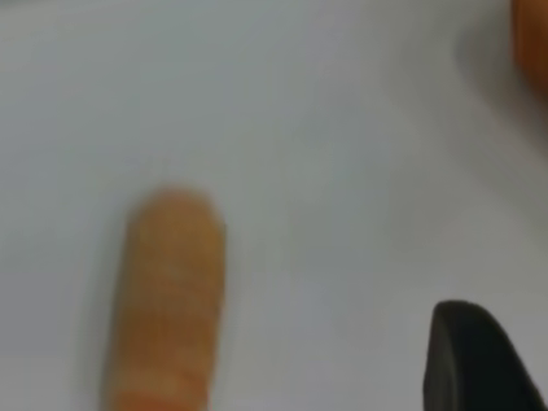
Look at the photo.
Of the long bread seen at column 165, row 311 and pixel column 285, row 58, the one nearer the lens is the long bread seen at column 165, row 311.
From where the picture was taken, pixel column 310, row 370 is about 47 centimetres away.
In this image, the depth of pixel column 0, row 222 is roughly 49 centimetres.
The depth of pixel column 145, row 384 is 41 centimetres.
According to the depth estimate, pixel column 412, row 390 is 48 centimetres from the camera.
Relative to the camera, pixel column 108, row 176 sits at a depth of 52 centimetres.
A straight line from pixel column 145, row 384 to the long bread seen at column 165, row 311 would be 4 centimetres long.
